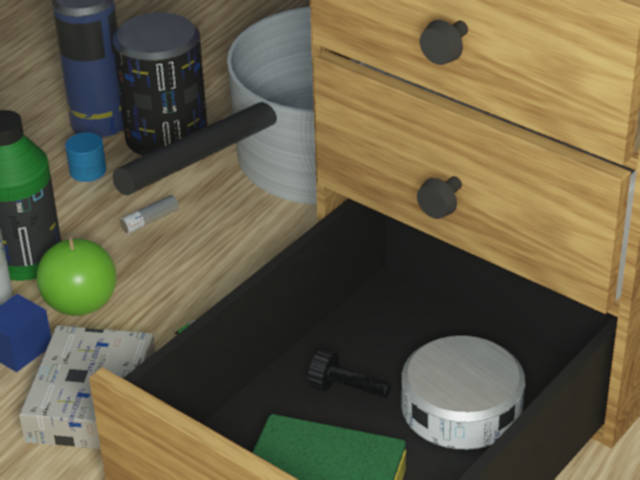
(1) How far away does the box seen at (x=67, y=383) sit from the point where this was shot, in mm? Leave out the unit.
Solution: 1105
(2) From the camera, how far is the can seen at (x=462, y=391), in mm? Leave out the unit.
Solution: 1064
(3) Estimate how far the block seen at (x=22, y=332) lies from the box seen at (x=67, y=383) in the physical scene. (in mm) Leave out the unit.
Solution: 65
